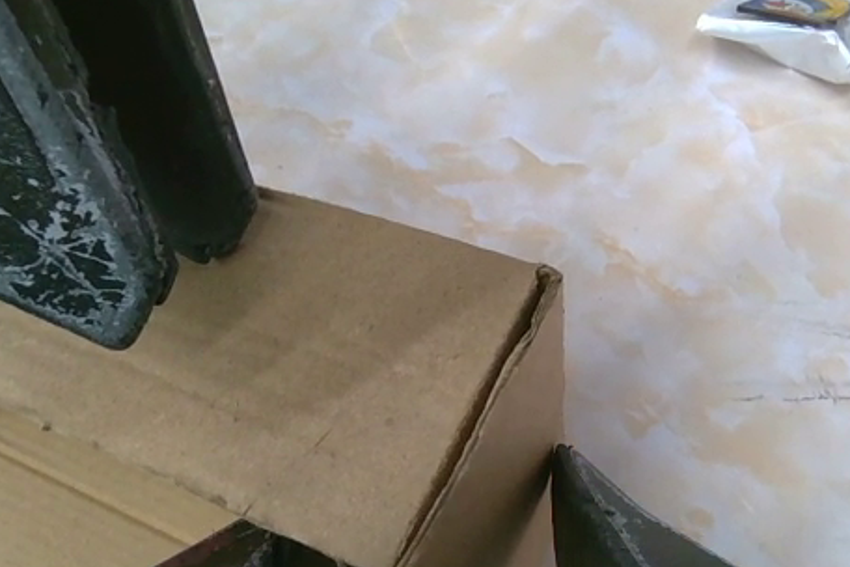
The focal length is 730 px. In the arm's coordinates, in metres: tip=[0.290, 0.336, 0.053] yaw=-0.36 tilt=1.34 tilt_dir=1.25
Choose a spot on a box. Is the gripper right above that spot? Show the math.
Box: pixel (345, 387)
Spot straight below the gripper: (453, 469)
Error right in the picture ≈ -0.006 m
Error up in the picture ≈ -0.007 m (measured in the arm's xy plane; from this camera angle, the point appears above the landing spot)
Picture right, in the arm's axes = (cos(yaw), sin(yaw)) = (cos(-0.36), sin(-0.36)) = (0.936, -0.352)
Picture up, in the arm's axes = (-sin(yaw), cos(yaw)) = (0.352, 0.936)
Move = error right × picture right + error up × picture up = -0.006 × (0.936, -0.352) + (-0.007) × (0.352, 0.936) = (-0.008, -0.004) m
New position = tip + move = (0.290, 0.336) + (-0.008, -0.004) = (0.282, 0.332) m
Distance to move = √((-0.008)² + (-0.004)²) = 0.009 m
Lined up (within 0.02 m)? 0.009 < 0.02, so yes
